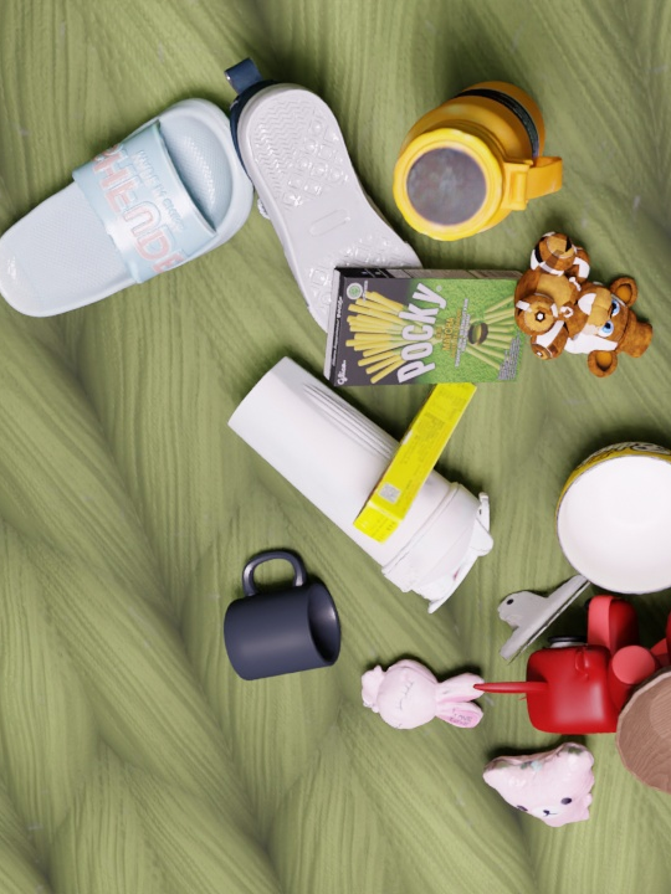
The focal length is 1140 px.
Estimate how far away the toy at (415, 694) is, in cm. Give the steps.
Edge pixels: (361, 692), (483, 692)
Actual span across the line of sight ≈ 10.6 cm
Span in pixels = 483 - 361 = 122 px
Depth = focal length * actual span / span in pixels = 1140 * 10.6 / 122 = 99.0 cm
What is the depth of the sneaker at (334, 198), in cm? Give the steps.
Edge pixels: (242, 60), (363, 265)
Actual span across the line of sight ≈ 17.3 cm
Span in pixels = sqrt((363 - 242)^2 + (265 - 60)^2) = 238 px
Depth = focal length * actual span / span in pixels = 1140 * 17.3 / 238 = 82.9 cm
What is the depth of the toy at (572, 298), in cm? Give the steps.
Edge pixels: (521, 275), (643, 354)
Actual span across the line of sight ≈ 10.4 cm
Span in pixels = sqrt((643 - 521)^2 + (354 - 275)^2) = 145 px
Depth = focal length * actual span / span in pixels = 1140 * 10.4 / 145 = 81.8 cm
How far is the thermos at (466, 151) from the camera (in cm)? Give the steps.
Edge pixels: (395, 203), (543, 120)
Actual span across the line of sight ≈ 10.6 cm
Span in pixels = sqrt((543 - 395)^2 + (203 - 120)^2) = 170 px
Depth = focal length * actual span / span in pixels = 1140 * 10.6 / 170 = 71.1 cm
